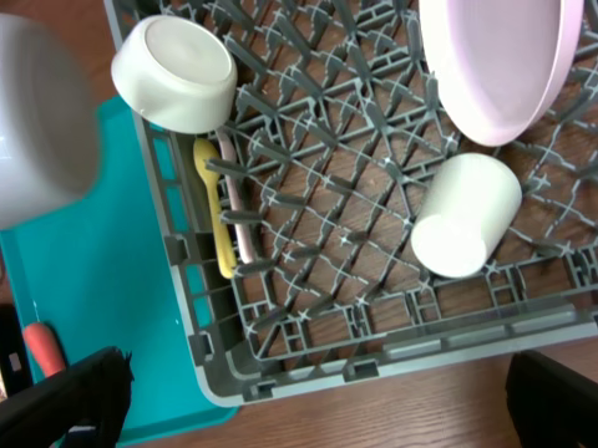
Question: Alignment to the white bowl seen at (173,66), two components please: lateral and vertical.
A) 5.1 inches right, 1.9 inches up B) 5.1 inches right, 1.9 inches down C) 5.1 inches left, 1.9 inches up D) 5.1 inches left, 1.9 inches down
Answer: C

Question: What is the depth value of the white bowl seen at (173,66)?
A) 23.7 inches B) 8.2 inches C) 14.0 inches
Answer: C

